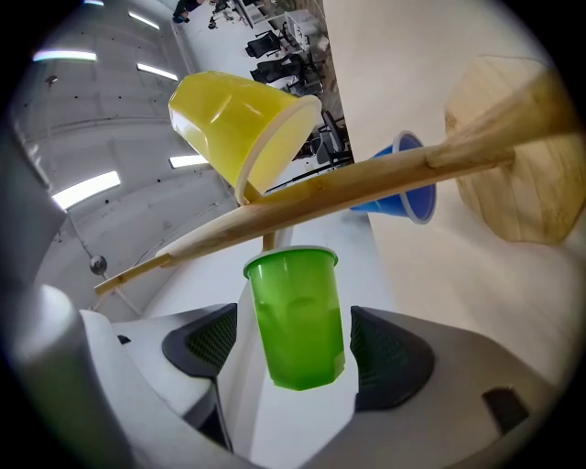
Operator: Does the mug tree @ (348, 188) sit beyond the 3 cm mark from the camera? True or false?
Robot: true
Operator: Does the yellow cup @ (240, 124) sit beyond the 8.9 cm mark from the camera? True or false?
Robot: false
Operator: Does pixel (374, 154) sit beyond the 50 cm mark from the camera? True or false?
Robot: false
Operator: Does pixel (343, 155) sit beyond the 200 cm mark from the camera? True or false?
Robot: false
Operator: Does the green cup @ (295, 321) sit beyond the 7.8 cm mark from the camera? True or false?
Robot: false
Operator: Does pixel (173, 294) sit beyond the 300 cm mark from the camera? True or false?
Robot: false
